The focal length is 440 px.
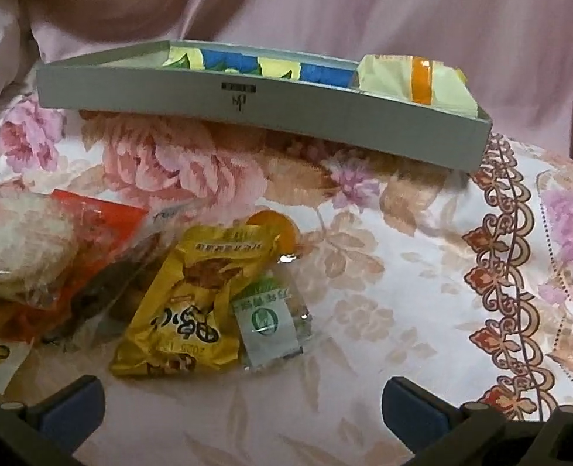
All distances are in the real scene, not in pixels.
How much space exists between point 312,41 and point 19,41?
1.282 ft

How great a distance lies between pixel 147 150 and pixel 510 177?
287 mm

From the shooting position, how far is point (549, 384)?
19.9cm

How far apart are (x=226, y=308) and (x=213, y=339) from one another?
1.8 centimetres

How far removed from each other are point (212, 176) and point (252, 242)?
111 mm

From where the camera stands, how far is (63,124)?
359 millimetres

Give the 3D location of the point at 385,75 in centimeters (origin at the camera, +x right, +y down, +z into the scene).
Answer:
(6.6, -10.4, 26.8)

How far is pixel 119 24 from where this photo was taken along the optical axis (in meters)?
0.485

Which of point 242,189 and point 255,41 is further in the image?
point 255,41

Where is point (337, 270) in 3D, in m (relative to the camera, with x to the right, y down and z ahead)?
(0.032, 0.023, 0.268)

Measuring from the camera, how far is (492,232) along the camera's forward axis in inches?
10.97

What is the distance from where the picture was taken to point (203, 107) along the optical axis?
28.3 centimetres

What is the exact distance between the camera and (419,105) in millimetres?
250

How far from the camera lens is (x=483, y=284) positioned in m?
0.265

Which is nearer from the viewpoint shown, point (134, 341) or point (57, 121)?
point (134, 341)

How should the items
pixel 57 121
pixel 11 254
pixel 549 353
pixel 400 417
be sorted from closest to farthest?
1. pixel 400 417
2. pixel 11 254
3. pixel 549 353
4. pixel 57 121

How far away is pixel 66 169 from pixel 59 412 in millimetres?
317

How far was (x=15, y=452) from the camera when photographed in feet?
0.190

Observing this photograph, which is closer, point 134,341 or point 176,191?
point 134,341

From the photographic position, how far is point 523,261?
27.7 cm

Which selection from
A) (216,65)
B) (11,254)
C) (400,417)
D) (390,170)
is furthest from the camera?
(216,65)

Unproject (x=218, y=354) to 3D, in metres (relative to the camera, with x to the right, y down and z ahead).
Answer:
(-0.030, 0.053, 0.183)

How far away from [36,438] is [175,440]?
109 millimetres
